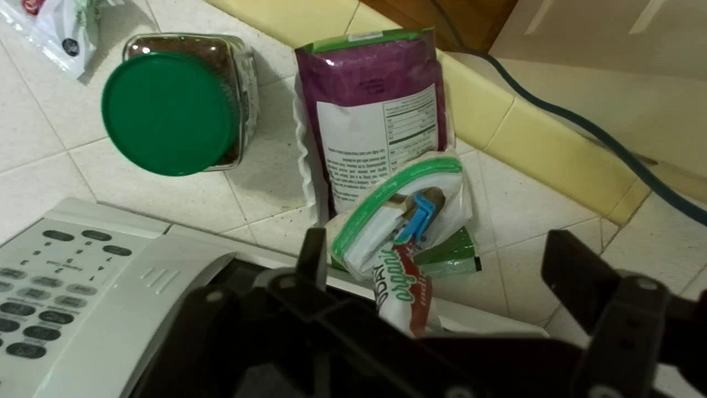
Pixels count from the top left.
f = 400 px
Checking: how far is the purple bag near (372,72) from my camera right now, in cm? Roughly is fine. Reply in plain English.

The z-distance from the camera to the purple bag near (372,72) is 27 centimeters.

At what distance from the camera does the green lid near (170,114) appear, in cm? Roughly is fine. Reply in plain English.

Looking through the camera, the green lid near (170,114) is about 22 centimeters away.

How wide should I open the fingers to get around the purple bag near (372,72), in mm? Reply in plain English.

For the purple bag near (372,72), the width is 103 millimeters.

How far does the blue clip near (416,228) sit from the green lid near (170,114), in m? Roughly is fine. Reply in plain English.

Going straight from the green lid near (170,114) to the blue clip near (416,228) covers 0.16 meters.

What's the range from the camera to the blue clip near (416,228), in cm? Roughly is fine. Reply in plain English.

The z-distance from the camera to the blue clip near (416,228) is 27 centimeters.

